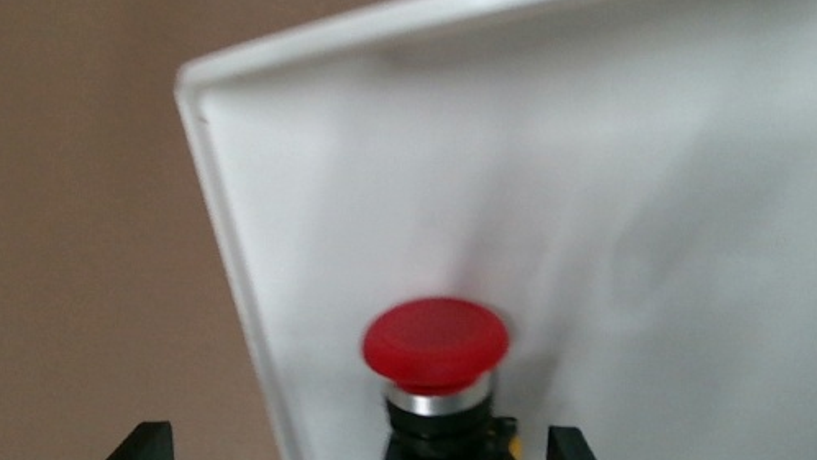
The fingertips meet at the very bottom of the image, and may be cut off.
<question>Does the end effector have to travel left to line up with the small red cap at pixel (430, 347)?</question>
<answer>no</answer>
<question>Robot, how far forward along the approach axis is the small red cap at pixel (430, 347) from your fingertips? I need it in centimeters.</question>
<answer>1.3 centimeters</answer>
